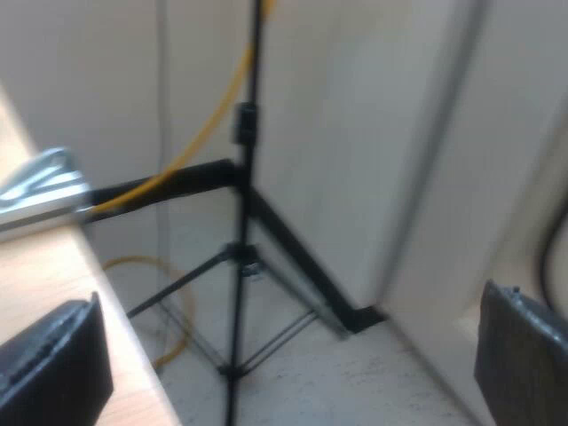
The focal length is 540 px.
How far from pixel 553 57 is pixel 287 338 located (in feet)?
2.487

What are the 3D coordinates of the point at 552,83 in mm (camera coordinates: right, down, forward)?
(338, -180, 709)

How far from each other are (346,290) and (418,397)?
267mm

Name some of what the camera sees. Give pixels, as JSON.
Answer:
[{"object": "black tripod stand", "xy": [244, 266]}]

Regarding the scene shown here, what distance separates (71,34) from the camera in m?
1.125

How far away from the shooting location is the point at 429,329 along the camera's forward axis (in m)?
1.084

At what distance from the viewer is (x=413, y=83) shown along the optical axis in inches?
34.13

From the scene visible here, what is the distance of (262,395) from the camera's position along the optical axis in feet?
3.560

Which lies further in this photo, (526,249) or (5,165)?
(526,249)

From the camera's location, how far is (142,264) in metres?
1.373

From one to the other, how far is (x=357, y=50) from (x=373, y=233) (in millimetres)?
350

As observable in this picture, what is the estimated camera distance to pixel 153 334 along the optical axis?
47.34 inches

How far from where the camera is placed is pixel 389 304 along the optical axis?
1.168 meters

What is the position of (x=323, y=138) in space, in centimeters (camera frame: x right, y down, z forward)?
(6.5, -17.4, 111.7)

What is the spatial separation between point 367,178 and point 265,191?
1.386 ft

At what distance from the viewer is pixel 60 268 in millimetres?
424

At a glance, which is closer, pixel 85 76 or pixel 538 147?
pixel 538 147

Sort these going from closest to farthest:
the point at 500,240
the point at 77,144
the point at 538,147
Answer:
the point at 538,147 → the point at 500,240 → the point at 77,144
